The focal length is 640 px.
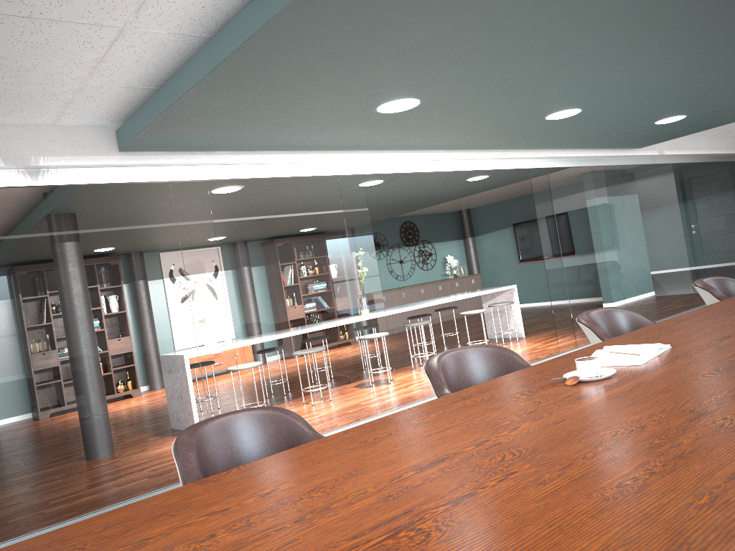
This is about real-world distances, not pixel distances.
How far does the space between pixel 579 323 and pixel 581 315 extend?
0.07 meters

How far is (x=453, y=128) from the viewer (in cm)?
444

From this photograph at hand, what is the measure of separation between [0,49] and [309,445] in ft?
6.57

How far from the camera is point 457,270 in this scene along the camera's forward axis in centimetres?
1344

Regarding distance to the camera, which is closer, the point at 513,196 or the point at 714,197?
the point at 714,197

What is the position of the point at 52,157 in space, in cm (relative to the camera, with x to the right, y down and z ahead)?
(-169, -63, 341)

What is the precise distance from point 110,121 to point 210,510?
2910mm

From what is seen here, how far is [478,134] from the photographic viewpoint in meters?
4.81

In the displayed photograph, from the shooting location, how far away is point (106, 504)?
3482mm

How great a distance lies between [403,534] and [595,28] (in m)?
2.60

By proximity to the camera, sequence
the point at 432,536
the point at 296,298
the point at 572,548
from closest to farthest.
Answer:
the point at 572,548 → the point at 432,536 → the point at 296,298

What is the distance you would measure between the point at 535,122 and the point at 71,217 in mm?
3225

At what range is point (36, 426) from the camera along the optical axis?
10.9 ft

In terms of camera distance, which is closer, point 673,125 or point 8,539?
point 8,539

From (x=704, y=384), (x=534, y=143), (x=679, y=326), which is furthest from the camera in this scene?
(x=534, y=143)

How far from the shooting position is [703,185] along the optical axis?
823 cm

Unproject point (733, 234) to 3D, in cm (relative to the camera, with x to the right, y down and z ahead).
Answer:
(497, -55, 863)

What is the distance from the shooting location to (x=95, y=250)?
3586mm

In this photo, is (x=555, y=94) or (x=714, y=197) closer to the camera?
(x=555, y=94)

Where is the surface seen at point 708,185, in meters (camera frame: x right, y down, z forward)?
(4.47, -1.18, 8.33)

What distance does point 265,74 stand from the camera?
275 cm

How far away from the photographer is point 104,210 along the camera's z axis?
11.9 ft

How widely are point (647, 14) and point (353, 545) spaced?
2.70 m
